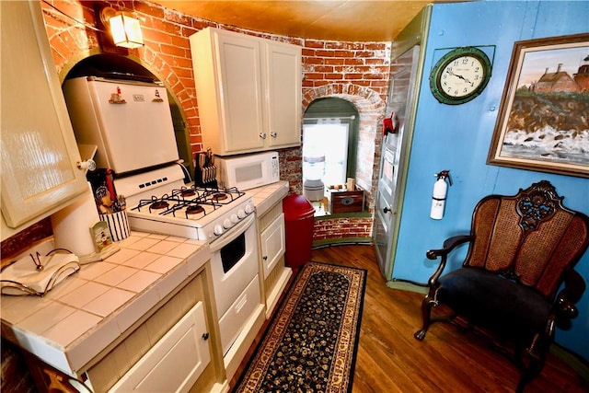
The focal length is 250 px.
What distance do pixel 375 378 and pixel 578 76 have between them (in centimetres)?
228

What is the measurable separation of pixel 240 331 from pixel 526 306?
1.86 meters

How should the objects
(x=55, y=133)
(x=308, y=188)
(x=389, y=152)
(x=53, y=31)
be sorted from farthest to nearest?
(x=308, y=188) → (x=389, y=152) → (x=53, y=31) → (x=55, y=133)

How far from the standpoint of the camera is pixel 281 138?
240cm

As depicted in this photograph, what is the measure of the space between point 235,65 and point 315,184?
6.39ft

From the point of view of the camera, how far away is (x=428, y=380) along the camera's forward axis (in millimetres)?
1662

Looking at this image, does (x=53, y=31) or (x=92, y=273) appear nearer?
(x=92, y=273)

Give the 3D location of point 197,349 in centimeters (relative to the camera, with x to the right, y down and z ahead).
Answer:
(-51, 80, 132)

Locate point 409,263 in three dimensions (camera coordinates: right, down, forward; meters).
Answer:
(1.12, 0.65, 2.44)

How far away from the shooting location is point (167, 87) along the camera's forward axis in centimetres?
190

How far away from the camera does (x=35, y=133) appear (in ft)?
2.81

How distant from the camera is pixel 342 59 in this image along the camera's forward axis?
2.73 m

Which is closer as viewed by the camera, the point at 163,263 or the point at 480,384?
the point at 163,263

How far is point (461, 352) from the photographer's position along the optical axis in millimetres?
1848

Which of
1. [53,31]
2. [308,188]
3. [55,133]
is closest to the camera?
[55,133]

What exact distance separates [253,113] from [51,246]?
5.08ft

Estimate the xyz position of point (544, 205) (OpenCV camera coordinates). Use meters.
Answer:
(1.68, 0.06, 1.69)

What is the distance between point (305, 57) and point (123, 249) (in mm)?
2394

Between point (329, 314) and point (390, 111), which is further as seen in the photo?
point (390, 111)

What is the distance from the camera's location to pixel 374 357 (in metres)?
1.82

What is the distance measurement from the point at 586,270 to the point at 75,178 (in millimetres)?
2919

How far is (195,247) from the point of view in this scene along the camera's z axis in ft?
4.14

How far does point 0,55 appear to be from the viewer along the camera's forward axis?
75 centimetres
